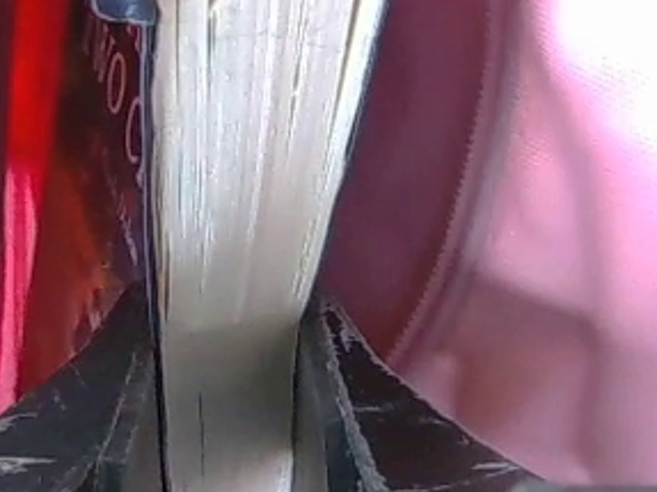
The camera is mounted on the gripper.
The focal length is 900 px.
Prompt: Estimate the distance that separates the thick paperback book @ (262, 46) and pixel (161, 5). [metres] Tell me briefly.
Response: Best guess: 0.013m.

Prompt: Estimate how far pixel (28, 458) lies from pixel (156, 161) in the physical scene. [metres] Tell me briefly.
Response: About 0.040m, straight-line.

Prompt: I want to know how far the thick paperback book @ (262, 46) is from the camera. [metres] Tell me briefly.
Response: Looks like 0.103m.

